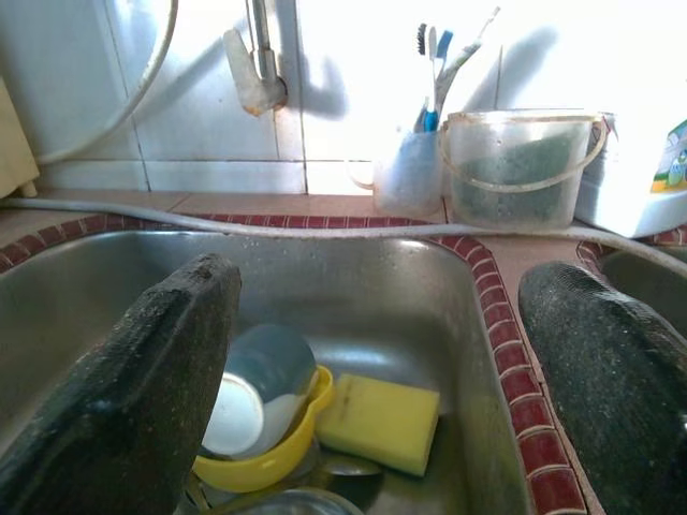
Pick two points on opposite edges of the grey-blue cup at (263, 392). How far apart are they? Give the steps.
Real size: about 10.2 cm
Edge pixels: (245, 457), (283, 326)
Apparent size = sqrt((283 - 245)^2 + (457 - 326)^2) = 136 px
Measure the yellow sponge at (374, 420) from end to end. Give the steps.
Real size: about 8.7 cm
Edge pixels: (325, 409), (433, 435)
Apparent size = sqrt((433 - 325)^2 + (435 - 409)^2) = 111 px
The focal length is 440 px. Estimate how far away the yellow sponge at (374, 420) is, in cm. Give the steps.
Distance from the camera = focal length * real size / apparent size = 440 * 8.7 / 111 = 34.5 cm
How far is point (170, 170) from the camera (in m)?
0.478
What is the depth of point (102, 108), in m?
0.458
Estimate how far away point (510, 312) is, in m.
0.262
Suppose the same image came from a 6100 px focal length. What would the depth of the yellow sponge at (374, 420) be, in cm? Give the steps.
Distance from the camera = focal length * real size / apparent size = 6100 * 8.7 / 111 = 478.1 cm
